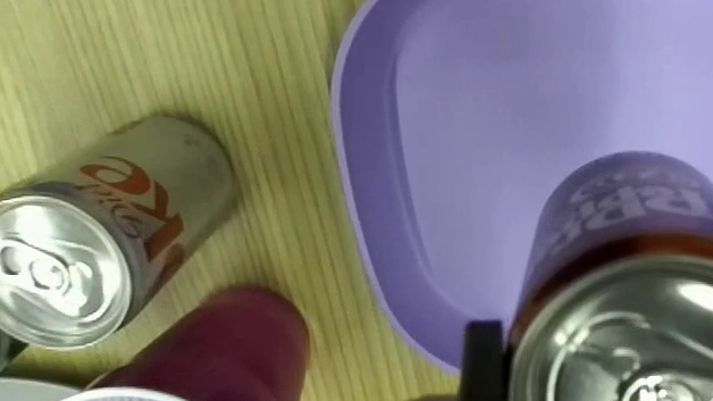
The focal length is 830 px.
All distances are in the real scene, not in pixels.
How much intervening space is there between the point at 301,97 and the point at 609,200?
217 mm

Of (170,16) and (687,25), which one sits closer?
(687,25)

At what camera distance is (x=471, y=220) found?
0.361m

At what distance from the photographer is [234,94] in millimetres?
367

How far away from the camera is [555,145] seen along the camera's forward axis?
1.131 feet

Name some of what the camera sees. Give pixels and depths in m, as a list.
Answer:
- purple square plate (560, 57): 0.334 m

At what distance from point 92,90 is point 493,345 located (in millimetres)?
275

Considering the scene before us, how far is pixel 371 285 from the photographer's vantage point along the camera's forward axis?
1.133 feet

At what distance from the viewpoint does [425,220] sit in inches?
14.35

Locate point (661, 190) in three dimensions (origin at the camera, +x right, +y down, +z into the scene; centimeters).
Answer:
(6.1, -0.2, 16.1)

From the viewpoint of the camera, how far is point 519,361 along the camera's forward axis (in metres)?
0.135

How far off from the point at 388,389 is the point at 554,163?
0.448ft

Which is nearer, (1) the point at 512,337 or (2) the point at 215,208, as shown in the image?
(1) the point at 512,337

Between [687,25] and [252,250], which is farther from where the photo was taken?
[252,250]

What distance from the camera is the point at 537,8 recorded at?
13.00 inches

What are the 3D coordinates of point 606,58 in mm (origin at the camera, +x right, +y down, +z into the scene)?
(100, -57, 330)

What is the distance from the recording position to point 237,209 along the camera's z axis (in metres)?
0.384

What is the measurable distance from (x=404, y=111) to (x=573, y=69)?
7.2cm
